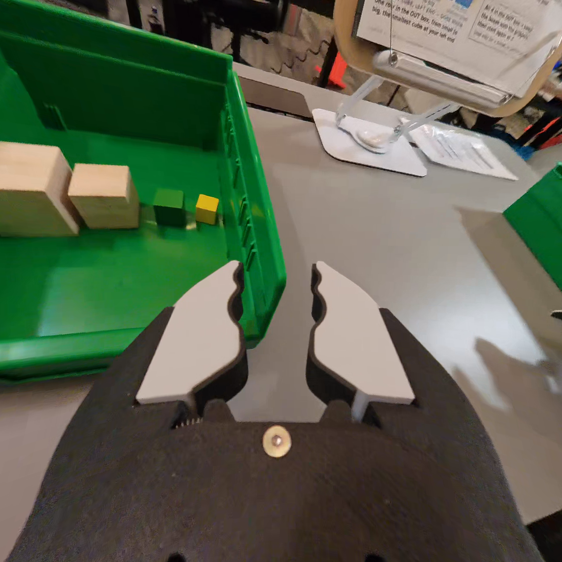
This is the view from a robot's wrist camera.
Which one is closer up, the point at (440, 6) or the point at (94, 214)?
Looks like the point at (94, 214).

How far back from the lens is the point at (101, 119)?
That's 26.9 centimeters.

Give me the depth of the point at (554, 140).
I'd say 276.5 centimeters.

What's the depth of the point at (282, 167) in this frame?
I'd say 35.4 centimeters.

